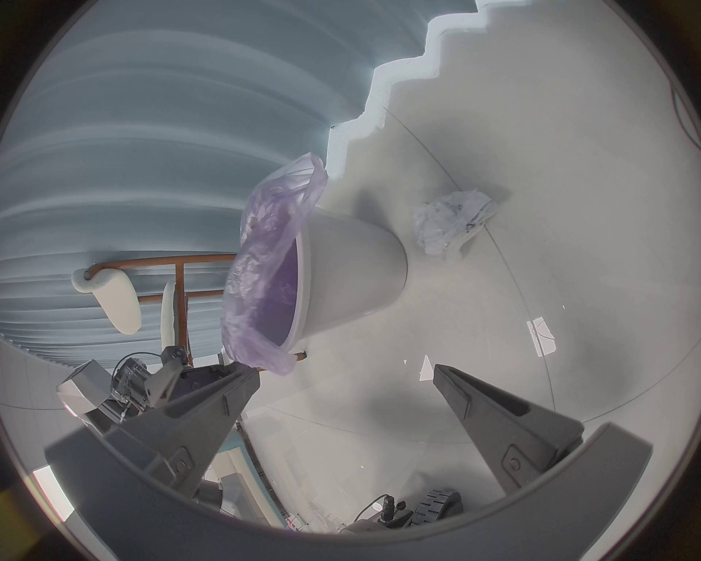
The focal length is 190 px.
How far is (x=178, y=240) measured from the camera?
472 mm

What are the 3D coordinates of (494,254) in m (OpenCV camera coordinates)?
(0.214, -0.038, 0.237)

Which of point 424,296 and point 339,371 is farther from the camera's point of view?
point 339,371

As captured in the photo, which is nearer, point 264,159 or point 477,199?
point 477,199

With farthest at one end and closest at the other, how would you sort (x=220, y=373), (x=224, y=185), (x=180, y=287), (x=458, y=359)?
(x=180, y=287) > (x=224, y=185) > (x=458, y=359) > (x=220, y=373)

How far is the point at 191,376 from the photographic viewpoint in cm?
17.8

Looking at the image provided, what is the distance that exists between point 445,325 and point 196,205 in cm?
76.7

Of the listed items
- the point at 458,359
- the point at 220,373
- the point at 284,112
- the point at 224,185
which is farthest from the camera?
the point at 224,185

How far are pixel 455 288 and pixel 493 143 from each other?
242mm

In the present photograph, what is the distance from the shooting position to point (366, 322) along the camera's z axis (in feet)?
1.413

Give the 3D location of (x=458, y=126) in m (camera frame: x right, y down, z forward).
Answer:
(0.183, -0.259, 0.238)

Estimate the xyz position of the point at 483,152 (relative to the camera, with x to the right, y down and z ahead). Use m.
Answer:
(0.207, -0.197, 0.220)

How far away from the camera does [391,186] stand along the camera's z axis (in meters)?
0.356

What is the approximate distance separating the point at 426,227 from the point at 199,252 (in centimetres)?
70.1

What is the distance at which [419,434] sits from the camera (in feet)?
1.070

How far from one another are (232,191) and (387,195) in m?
0.418

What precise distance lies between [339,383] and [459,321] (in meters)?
0.392

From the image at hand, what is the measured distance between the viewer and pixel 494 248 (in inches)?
9.31

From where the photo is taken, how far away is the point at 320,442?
0.620 m

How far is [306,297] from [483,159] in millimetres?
322

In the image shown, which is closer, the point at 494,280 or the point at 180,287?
the point at 494,280

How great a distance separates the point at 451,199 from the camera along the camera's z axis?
0.253m

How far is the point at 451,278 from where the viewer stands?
0.956 ft
